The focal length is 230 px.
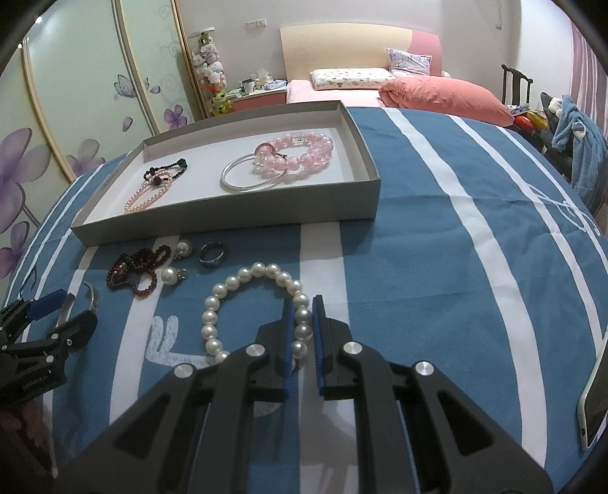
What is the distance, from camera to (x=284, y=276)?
135 mm

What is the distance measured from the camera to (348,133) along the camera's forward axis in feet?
0.749

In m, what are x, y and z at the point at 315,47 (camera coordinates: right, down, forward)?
(0.113, -1.696, 1.434)

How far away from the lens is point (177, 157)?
28.3 cm

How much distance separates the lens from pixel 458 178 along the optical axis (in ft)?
0.625

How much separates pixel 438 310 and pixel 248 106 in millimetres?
1997

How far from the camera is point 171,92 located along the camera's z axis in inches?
51.74

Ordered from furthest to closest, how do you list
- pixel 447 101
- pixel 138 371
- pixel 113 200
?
pixel 447 101
pixel 113 200
pixel 138 371

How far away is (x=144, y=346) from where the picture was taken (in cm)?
11.8

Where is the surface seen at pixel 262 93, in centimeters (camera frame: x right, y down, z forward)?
(-32.2, -122.3, 154.2)

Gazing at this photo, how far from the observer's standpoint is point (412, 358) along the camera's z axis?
10.1 cm

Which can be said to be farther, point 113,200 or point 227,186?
point 113,200

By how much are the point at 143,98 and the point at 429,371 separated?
5.784ft

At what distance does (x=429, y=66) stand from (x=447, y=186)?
2.248 metres

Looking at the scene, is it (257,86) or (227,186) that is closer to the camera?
(227,186)

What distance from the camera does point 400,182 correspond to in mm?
190

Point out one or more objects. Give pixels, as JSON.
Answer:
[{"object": "thin silver hoop", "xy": [251, 175]}, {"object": "phone", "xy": [593, 414]}, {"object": "white pearl bracelet", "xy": [247, 274]}]

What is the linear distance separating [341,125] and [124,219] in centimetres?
26.4
